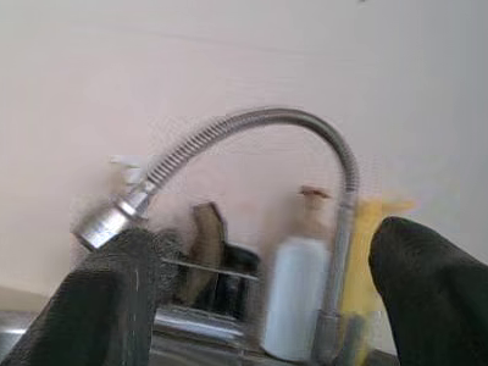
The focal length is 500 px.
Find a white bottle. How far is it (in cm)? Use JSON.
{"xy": [294, 299], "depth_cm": 53.3}
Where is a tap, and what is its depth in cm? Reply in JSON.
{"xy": [123, 210], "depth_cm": 36.2}
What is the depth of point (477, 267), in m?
0.07
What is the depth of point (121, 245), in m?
0.08
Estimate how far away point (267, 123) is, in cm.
42.8
